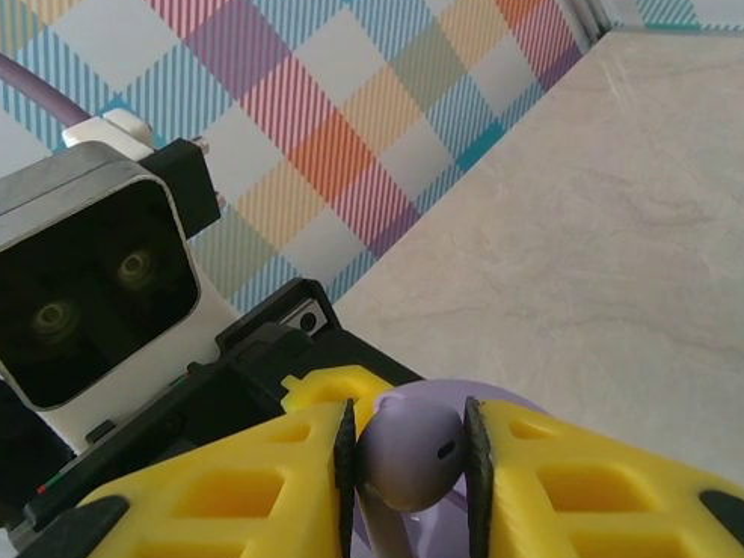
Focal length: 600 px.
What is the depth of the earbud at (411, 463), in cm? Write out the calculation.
True span ≈ 1.6 cm
Opposite edges: (411, 398), (411, 512)
Span in pixels = 512 - 398 = 114 px
Distance = focal length * true span / span in pixels = 600 * 1.6 / 114 = 8.4 cm
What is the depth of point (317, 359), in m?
0.15
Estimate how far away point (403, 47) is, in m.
0.75
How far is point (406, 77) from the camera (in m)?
0.77
